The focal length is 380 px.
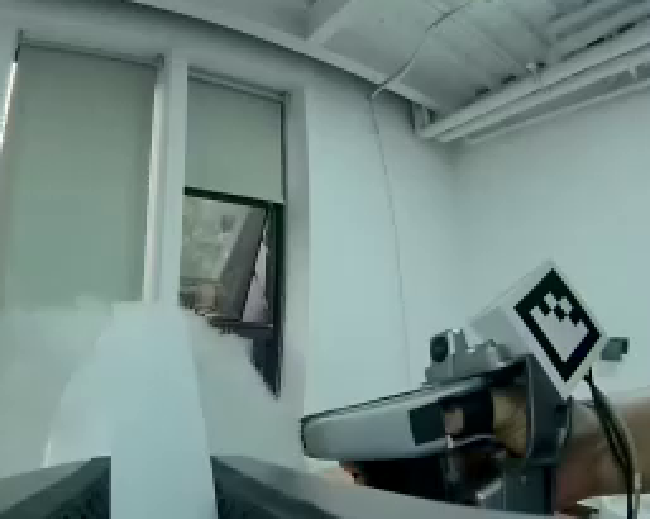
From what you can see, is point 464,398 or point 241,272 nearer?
point 464,398

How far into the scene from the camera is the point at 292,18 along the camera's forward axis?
2.084 metres

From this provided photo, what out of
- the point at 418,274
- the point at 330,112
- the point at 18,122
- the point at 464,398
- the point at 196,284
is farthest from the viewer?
the point at 418,274

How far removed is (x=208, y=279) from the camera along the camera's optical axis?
84.12 inches

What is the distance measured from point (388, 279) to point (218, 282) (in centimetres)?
107.1

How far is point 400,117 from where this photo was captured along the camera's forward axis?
116.32 inches

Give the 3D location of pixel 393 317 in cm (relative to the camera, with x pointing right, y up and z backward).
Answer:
(43.5, -36.0, -256.6)

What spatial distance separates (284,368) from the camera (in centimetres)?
222.8

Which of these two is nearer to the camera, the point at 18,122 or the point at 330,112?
the point at 18,122

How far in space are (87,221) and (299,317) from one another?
4.114 ft

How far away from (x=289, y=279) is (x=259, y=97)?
1.147 m

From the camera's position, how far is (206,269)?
83.61 inches

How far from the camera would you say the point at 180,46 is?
1796 millimetres

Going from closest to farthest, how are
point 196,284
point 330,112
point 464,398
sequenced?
point 464,398 < point 196,284 < point 330,112

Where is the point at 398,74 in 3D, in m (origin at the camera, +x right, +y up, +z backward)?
(0.542, 1.193, -2.580)

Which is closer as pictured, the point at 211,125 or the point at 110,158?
the point at 110,158

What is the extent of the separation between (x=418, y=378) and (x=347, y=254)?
1006mm

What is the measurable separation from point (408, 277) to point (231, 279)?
3.884 feet

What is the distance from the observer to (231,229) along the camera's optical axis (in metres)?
2.257

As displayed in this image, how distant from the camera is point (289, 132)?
2389mm

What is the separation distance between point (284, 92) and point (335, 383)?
1789 mm

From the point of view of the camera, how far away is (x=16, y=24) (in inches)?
49.90

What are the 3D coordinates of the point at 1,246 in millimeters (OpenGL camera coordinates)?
(-1364, 71, -1240)
